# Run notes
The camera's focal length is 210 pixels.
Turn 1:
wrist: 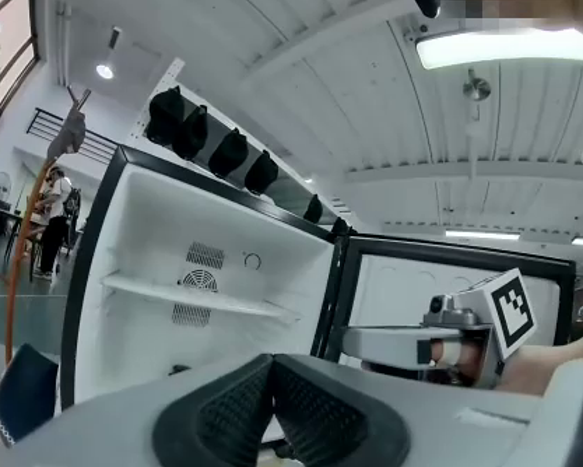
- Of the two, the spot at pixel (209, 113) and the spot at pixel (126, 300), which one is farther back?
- The spot at pixel (209, 113)
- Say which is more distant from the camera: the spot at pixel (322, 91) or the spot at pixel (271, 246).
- The spot at pixel (322, 91)
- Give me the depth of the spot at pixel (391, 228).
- 436.7 cm
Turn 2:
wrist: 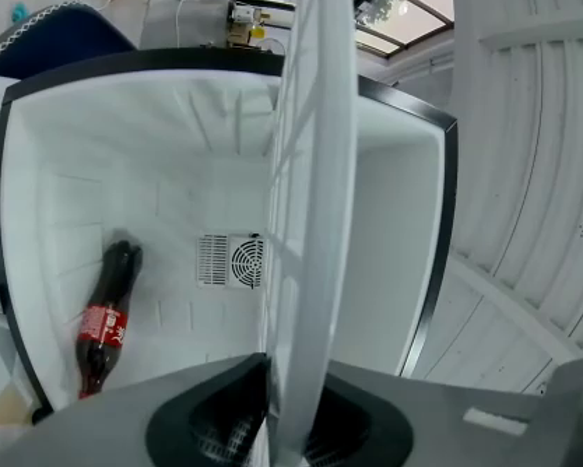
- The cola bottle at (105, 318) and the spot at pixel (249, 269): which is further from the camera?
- The spot at pixel (249, 269)
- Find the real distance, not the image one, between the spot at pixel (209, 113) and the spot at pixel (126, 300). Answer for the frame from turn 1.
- 94.7 cm
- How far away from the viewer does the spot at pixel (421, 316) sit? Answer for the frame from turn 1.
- 29.7 cm
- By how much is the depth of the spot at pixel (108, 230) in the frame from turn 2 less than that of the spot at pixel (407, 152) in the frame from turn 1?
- 211.8 cm
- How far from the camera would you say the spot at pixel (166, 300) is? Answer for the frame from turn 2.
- 33.2 cm
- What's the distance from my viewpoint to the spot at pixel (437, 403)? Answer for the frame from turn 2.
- 4.9 cm
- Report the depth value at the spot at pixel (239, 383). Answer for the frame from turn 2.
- 7.3 cm
